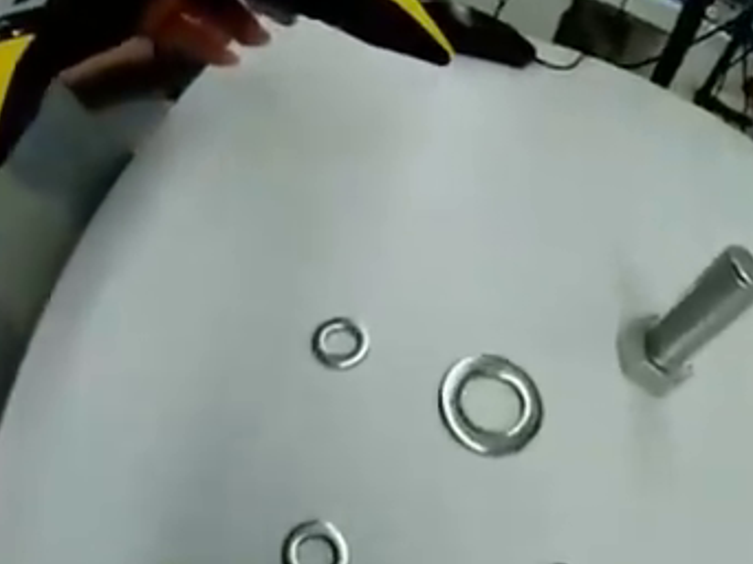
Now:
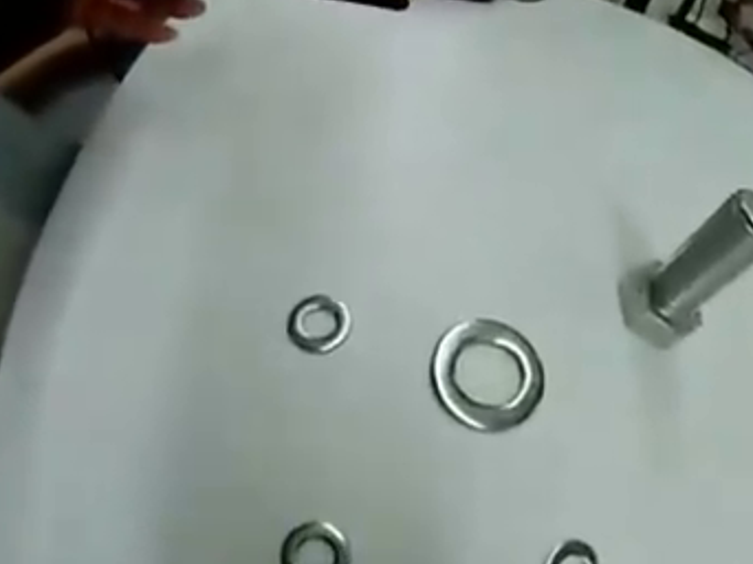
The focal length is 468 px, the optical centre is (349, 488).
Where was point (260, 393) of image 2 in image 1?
[279, 401]
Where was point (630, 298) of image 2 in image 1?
[628, 348]
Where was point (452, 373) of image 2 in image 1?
[458, 399]
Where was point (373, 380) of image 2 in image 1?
[384, 399]
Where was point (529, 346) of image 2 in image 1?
[530, 382]
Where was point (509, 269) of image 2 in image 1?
[517, 312]
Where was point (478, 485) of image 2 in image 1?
[475, 504]
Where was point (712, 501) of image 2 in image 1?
[696, 538]
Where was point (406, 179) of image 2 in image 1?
[429, 222]
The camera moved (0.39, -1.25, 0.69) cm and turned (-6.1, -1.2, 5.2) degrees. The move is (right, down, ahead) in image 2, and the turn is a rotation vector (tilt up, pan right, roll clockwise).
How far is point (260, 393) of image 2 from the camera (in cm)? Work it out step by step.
In image 1: (279, 401)
Lens distortion: small
Corrected for the turn = (279, 401) rotated by (6.1, 1.2, -5.2) degrees = (277, 355)
Parallax in y = 355 - 393 = -38 px
Pixels from centre = 355 - 488 = -133 px
Depth = (focal length * move down - pixels from centre * move ahead) / parallax = (468 * (-1.25) - (-133) * 0.69) / (-38) = (-585 - (-91.77)) / (-38) = -493.23 / (-38) = 13.0 cm
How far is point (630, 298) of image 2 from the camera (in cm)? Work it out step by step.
In image 1: (628, 348)
Lens distortion: too large to triangulate
Depth by eye ~ 13.0 cm
